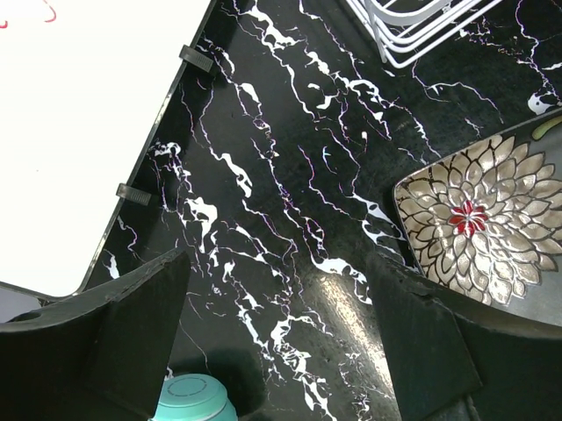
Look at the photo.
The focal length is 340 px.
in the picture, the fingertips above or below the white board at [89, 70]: below
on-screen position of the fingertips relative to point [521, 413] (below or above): above
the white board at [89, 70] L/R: left
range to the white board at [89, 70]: 12.1 inches
